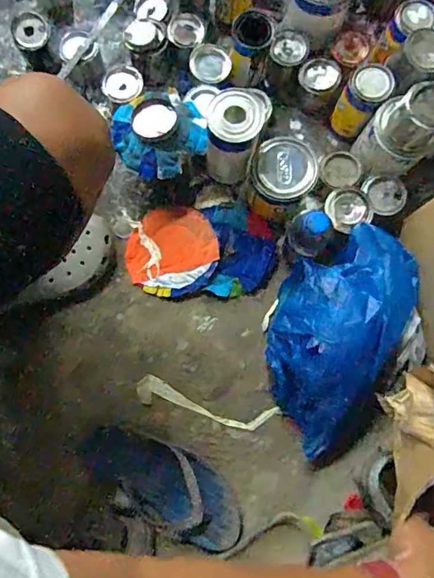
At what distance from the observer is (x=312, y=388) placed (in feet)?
2.34

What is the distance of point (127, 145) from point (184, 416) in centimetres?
46.5

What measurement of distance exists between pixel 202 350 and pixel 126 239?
0.790 feet

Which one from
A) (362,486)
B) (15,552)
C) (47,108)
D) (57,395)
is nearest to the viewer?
(15,552)

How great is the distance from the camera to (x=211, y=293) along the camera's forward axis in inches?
32.68

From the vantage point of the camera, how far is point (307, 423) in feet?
2.42

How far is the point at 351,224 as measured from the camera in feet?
2.37

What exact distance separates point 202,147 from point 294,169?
0.555 ft

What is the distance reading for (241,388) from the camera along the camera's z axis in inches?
32.23

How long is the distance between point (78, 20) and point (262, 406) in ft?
2.71

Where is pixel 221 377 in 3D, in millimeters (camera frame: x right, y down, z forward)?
(6, 154, 822)

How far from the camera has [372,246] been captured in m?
0.71

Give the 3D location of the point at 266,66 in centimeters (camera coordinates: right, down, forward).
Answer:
(8.9, -40.5, 83.0)

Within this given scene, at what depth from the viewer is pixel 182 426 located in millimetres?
799

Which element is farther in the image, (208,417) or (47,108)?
(208,417)

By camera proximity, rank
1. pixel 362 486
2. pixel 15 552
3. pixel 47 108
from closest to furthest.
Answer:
pixel 15 552
pixel 47 108
pixel 362 486

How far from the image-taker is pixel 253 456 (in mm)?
804

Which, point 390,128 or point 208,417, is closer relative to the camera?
point 390,128

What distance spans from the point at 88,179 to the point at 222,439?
1.810 ft

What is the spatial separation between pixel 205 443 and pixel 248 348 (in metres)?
0.18

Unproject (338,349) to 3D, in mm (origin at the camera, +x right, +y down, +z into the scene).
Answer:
(170, 84, 671)

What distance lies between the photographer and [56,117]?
39.3cm

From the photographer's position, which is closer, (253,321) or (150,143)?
(150,143)
